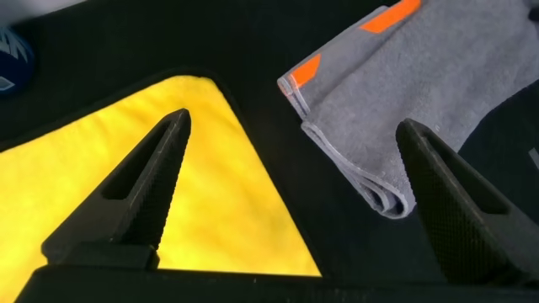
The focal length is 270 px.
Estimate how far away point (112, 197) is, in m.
0.08
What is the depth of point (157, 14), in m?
0.29
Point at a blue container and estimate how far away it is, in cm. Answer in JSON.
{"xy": [18, 59], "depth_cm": 23.0}
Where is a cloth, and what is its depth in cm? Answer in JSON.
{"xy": [446, 60], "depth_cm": 34.6}
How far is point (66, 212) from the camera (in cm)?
22.9
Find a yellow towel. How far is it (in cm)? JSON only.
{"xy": [231, 234], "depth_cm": 25.3}
